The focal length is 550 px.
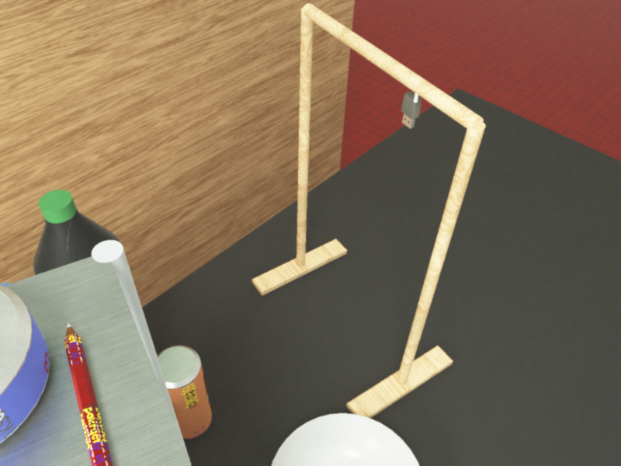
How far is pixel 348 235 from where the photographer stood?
93.6 centimetres

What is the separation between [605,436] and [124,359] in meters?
0.66

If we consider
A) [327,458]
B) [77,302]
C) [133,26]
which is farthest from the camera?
[133,26]

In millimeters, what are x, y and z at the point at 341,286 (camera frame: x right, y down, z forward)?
(48, 84, 859)

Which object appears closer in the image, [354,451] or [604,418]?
[354,451]

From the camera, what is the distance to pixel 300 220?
798 millimetres

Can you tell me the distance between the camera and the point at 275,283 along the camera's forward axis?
33.27 inches

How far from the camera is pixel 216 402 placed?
719 millimetres

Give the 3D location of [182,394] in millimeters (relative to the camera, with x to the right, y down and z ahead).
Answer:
(-139, 177, 604)

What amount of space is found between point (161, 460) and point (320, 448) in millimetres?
460

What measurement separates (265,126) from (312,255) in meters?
0.57

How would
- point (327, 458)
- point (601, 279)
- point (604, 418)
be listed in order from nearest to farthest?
point (327, 458) → point (604, 418) → point (601, 279)

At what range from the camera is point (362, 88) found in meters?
2.73

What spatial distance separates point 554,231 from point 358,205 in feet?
1.12

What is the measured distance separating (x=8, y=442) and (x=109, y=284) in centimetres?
9.3

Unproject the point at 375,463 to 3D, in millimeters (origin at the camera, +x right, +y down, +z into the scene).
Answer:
(77, 275, 661)

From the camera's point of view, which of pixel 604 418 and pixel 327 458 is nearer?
pixel 327 458

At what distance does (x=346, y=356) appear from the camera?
2.538 ft

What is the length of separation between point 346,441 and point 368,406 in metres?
0.06

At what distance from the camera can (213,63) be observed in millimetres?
1126

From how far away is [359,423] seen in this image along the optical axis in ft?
2.20

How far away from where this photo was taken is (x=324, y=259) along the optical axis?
88.2 centimetres

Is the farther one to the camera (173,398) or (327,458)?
(327,458)
